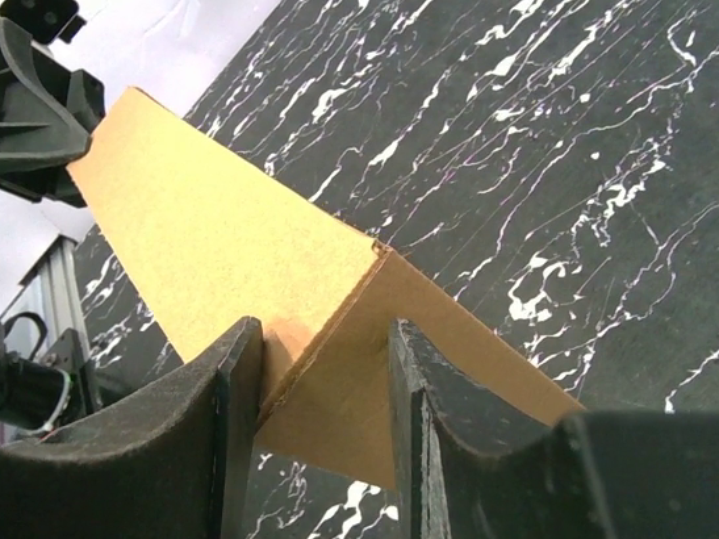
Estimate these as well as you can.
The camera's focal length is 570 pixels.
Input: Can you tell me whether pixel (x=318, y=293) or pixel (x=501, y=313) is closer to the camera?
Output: Pixel (x=318, y=293)
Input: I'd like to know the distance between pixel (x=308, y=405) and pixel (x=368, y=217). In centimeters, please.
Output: 29.9 cm
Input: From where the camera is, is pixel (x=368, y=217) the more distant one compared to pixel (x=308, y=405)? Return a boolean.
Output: True
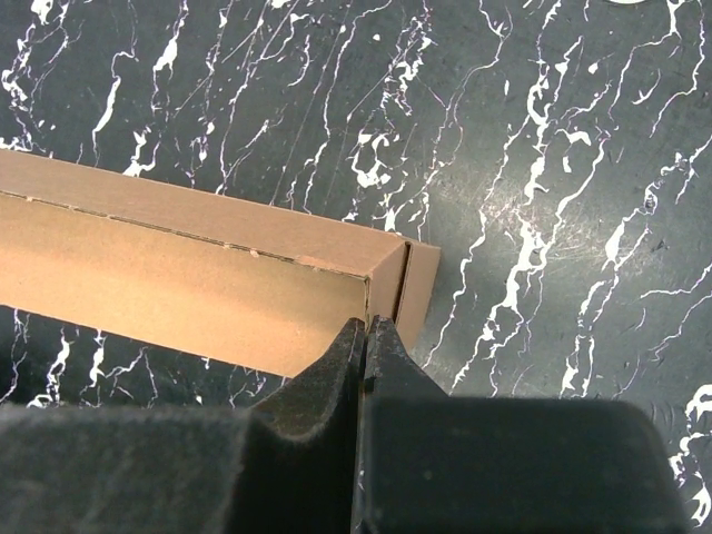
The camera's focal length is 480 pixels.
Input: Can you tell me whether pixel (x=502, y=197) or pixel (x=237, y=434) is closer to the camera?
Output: Pixel (x=237, y=434)
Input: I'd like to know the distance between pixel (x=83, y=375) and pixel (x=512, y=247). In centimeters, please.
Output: 37.2 cm
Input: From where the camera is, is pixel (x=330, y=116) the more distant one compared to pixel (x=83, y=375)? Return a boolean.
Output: False
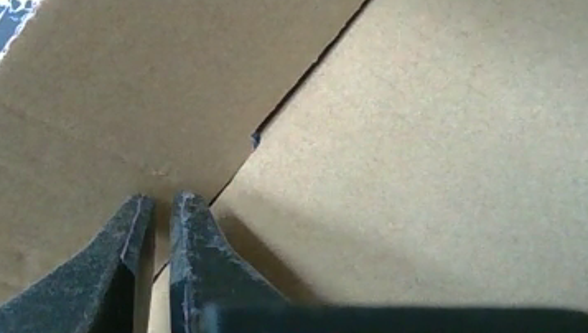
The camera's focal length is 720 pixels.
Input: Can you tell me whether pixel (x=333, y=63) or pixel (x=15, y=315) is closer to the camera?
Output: Pixel (x=15, y=315)
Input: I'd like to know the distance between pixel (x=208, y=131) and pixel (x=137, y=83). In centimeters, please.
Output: 2.1 cm
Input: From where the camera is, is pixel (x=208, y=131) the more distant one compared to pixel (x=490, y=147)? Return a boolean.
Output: True
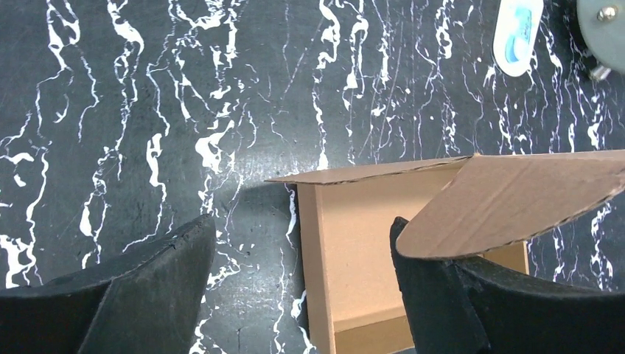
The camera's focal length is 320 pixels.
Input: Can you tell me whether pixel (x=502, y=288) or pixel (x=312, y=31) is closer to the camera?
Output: Pixel (x=502, y=288)
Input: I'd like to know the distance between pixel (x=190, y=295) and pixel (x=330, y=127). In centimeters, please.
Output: 28.7 cm
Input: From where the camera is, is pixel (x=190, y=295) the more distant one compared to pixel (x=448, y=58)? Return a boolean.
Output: False
